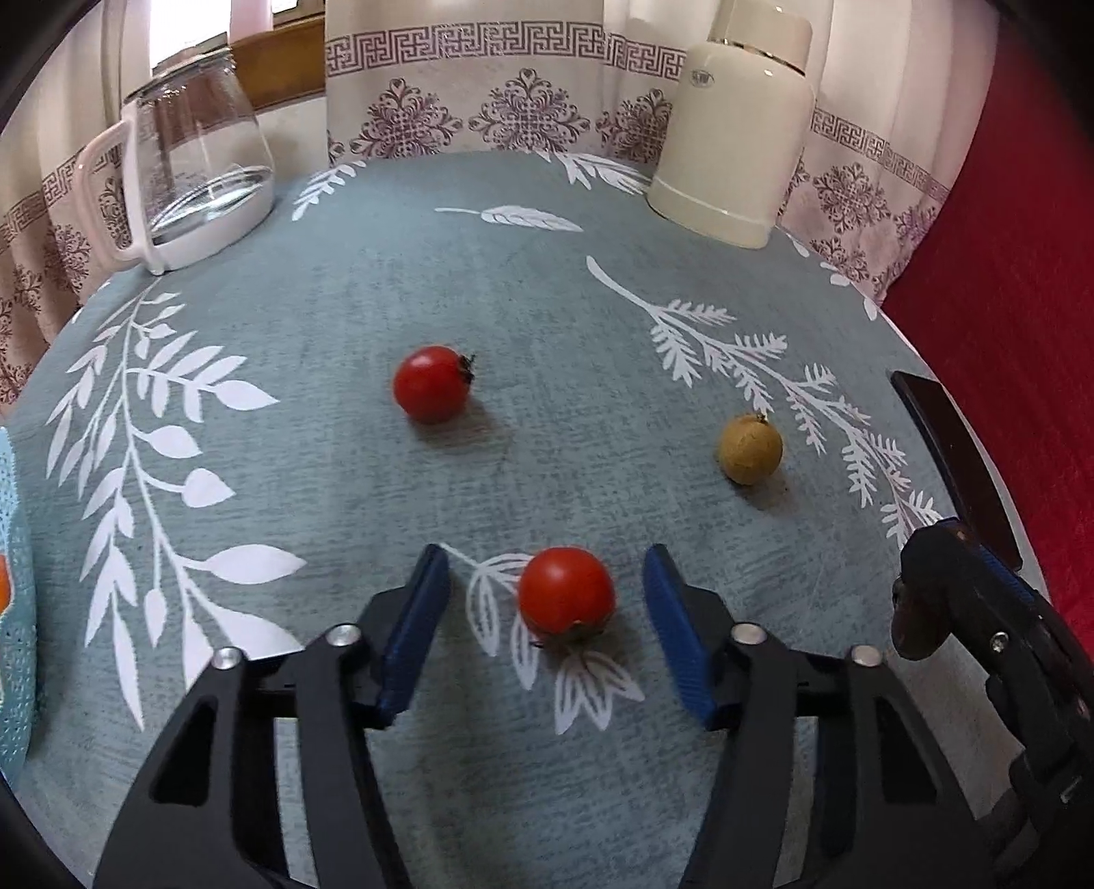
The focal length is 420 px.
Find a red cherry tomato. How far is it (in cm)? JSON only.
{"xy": [567, 593], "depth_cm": 10.4}
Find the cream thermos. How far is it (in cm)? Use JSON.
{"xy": [739, 130], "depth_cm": 23.9}
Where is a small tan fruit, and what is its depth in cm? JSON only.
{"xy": [750, 450], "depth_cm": 14.6}
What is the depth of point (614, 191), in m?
0.353
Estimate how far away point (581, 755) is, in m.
0.096
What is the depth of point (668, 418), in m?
0.175
